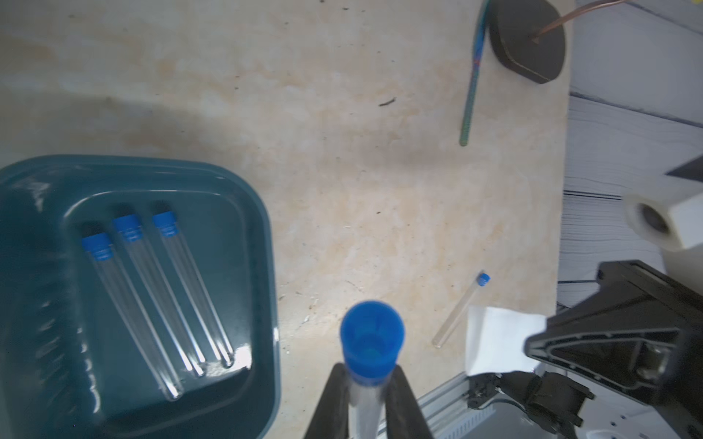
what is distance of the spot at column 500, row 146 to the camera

45.5 centimetres.

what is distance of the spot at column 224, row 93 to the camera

23.9 centimetres.

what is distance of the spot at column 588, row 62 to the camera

56.5 centimetres.

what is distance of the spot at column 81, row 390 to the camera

19.9 centimetres.

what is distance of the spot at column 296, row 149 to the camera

27.8 centimetres.

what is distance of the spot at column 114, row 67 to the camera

20.0 centimetres.

